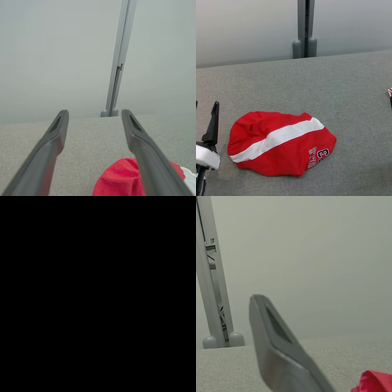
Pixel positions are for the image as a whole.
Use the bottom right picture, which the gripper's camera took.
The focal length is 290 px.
Tell me the distance between the camera and the point at <386, 251>. A rough figure will do. 0.73 metres
Less than 0.3 metres from the camera: is that where the point at <325, 226> is? (yes/no) no
Distance of the point at <229, 250> from the lens? A rough figure will do. 0.69 metres
Compute the depth of the point at <322, 342> in camera coordinates. A rough figure will do. 0.48 metres
